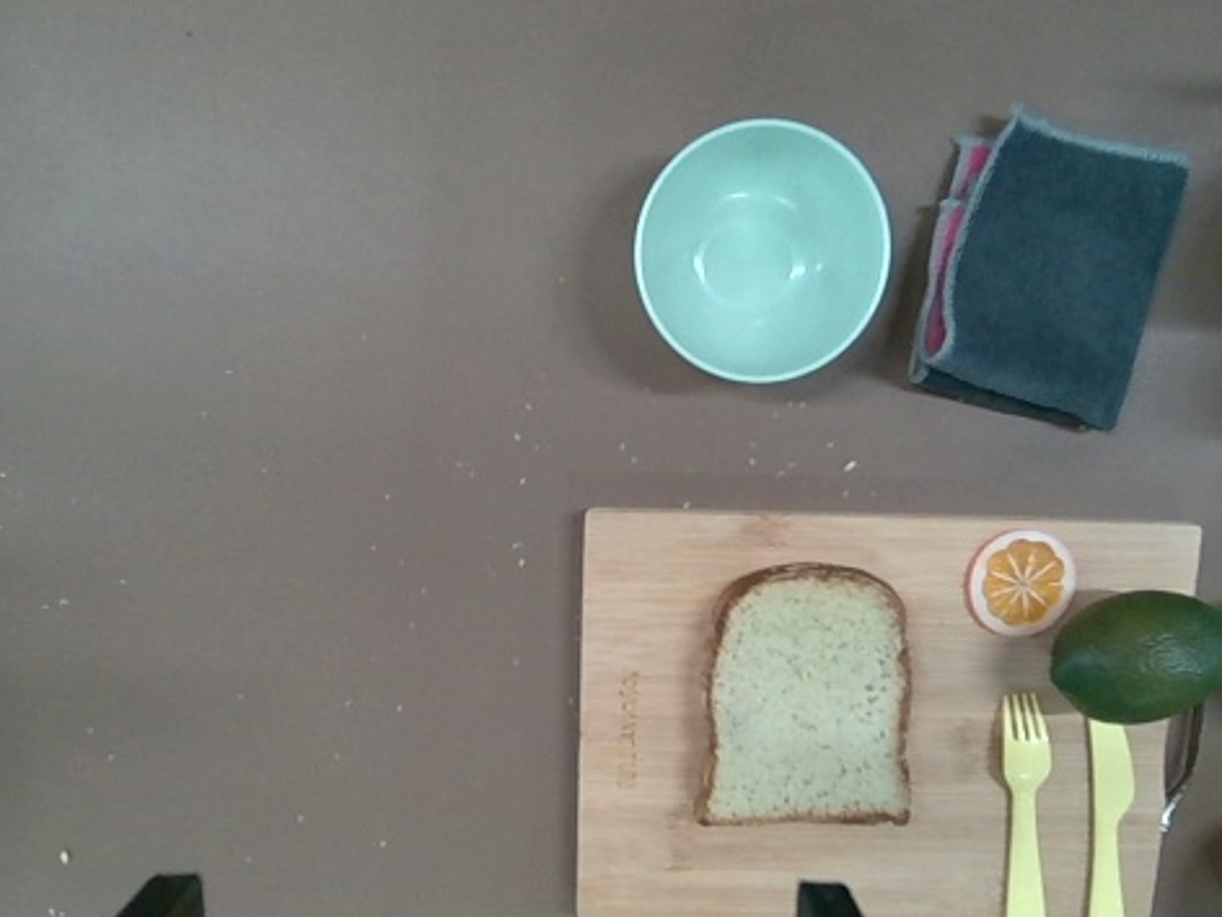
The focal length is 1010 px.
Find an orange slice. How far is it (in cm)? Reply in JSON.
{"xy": [1021, 576], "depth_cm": 52.8}
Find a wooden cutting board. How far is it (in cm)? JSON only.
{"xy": [658, 568], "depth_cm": 53.6}
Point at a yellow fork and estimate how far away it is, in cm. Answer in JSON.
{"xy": [1026, 755], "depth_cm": 53.9}
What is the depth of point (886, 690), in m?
0.522
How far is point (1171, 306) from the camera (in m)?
0.522
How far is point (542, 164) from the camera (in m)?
0.515
